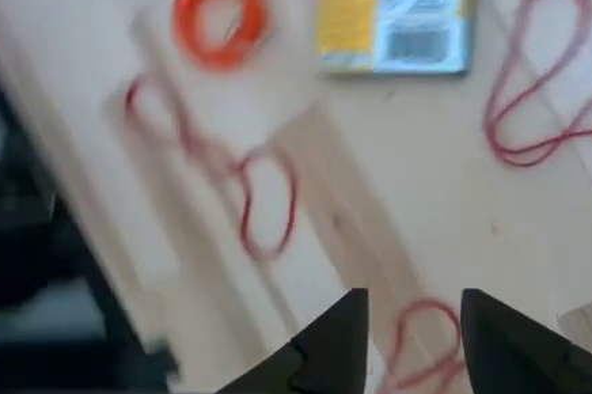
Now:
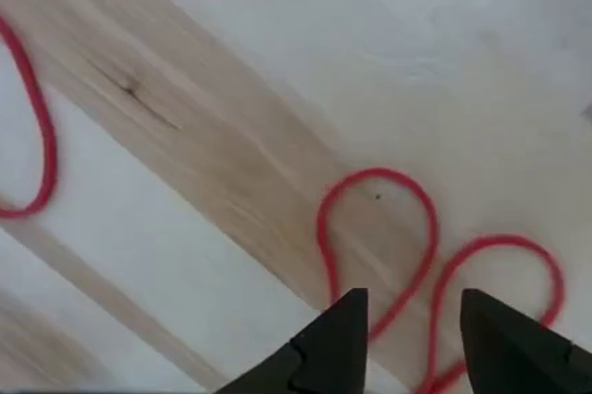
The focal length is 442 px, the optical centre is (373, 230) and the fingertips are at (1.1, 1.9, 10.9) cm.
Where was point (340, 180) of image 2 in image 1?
[419, 301]
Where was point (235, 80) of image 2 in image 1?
[386, 236]
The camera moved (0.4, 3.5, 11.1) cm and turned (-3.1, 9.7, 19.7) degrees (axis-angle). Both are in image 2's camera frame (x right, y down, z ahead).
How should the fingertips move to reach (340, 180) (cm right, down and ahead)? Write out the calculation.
In image 1: (419, 301)
Lens distortion: small
With the camera's turn undone = (419, 301) rotated by (3.1, -9.7, -19.7) degrees = (362, 270)
Shift in y = 270 − 180 = 90 px
Pixels from centre = 270 − 230 = 40 px
Depth = (focal length × move down − pixels from centre × move ahead) ÷ shift = (442 × 3.5 − 40 × 11.1) ÷ 90 = (1547 − 444) ÷ 90 = 1103 ÷ 90 = 12.3 cm
Right of the camera = (x − centre x) × depth ÷ focal length = (340 − 373) × 12.3 ÷ 442 = -0.9 cm
Down from the camera = (y − centre y) × depth ÷ focal length = (180 − 230) × 12.3 ÷ 442 = -1.4 cm
Offset = (right, down, depth) − fingertips = (-0.9, -1.4, 12.3) − (1.1, 1.9, 10.9) = (-2.0, -3.3, 1.4) cm
Between the fingers? no
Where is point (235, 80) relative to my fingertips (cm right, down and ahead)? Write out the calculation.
In image 1: (386, 236)
Lens distortion: small
With the camera's turn undone = (386, 236) rotated by (3.1, -9.7, -19.7) degrees = (309, 221)
Shift in y = 221 − 80 = 141 px
Pixels from centre = 221 − 230 = -9 px
Depth = (focal length × move down − pixels from centre × move ahead) ÷ shift = (442 × 3.5 − (-9) × 11.1) ÷ 141 = (1547 − (-99.9)) ÷ 141 = 1646.9 ÷ 141 = 11.7 cm
Right of the camera = (x − centre x) × depth ÷ focal length = (235 − 373) × 11.7 ÷ 442 = -3.7 cm
Down from the camera = (y − centre y) × depth ÷ focal length = (80 − 230) × 11.7 ÷ 442 = -4.0 cm
Offset = (right, down, depth) − fingertips = (-3.7, -4.0, 11.7) − (1.1, 1.9, 10.9) = (-4.8, -5.9, 0.8) cm
Between the fingers? no
